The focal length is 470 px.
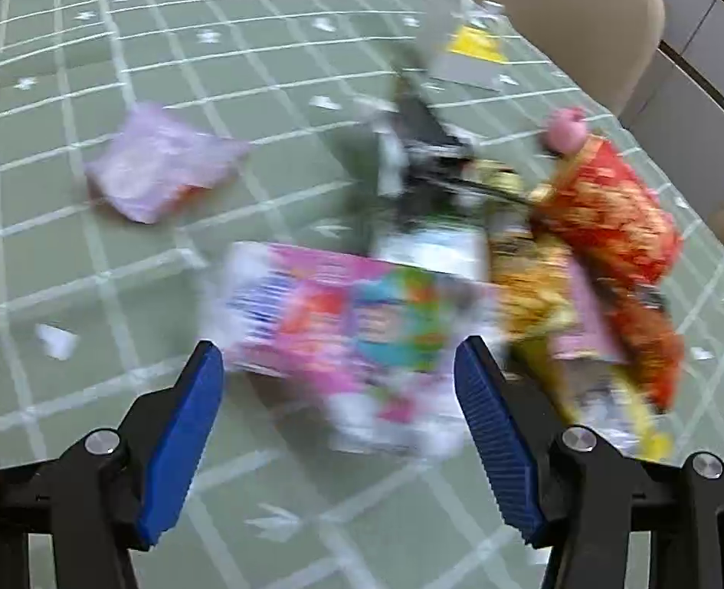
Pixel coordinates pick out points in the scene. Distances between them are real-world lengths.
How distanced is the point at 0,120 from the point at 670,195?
55.3 cm

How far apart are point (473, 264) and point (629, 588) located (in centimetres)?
19.4

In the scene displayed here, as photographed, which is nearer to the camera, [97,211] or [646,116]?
[97,211]

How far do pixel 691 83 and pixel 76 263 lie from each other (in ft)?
3.735

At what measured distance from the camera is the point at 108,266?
0.189m

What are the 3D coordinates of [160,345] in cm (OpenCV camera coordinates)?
(-8.3, 2.3, 18.2)

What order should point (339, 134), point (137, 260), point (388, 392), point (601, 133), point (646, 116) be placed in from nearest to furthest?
point (388, 392), point (137, 260), point (339, 134), point (601, 133), point (646, 116)

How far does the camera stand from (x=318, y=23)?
1.129 ft

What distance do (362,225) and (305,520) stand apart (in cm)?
15.0

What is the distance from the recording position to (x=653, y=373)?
21.1 centimetres

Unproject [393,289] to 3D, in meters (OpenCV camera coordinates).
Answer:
(0.012, -0.002, 0.174)

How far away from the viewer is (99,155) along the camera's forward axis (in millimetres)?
217

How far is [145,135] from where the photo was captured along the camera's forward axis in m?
0.228

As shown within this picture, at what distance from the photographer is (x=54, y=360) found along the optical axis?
0.163 m

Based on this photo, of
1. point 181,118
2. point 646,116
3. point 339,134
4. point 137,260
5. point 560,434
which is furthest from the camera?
point 646,116

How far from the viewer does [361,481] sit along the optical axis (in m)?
0.180

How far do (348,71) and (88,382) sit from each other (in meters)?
0.274

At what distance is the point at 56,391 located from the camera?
0.515 ft

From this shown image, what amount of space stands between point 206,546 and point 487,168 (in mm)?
226

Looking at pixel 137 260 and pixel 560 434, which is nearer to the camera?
pixel 560 434

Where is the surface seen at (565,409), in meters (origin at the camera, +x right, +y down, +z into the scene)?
(0.100, 0.059, 0.212)

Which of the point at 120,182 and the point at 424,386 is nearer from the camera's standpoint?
the point at 424,386

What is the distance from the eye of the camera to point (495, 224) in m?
0.215
